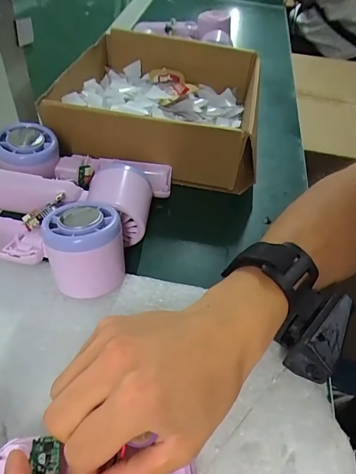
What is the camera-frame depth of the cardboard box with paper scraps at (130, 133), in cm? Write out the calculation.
Edges: (37, 102), (256, 140)
Real size across the line of sight ≈ 26.9 cm
Apparent size = √((256 − 37)² + (140 − 102)²) = 222 px
Focal length ≈ 370 px
Depth = focal length × real size ÷ apparent size = 370 × 26.9 ÷ 222 = 44.8 cm
